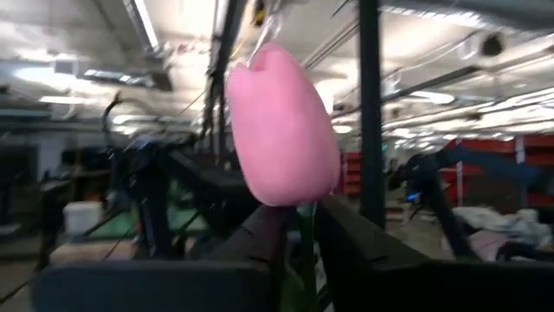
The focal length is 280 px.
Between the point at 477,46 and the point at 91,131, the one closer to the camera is the point at 477,46.
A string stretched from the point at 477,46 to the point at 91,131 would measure 6.34 metres.
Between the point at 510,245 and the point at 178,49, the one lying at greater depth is the point at 178,49.
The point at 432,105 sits 5.08 metres from the camera.
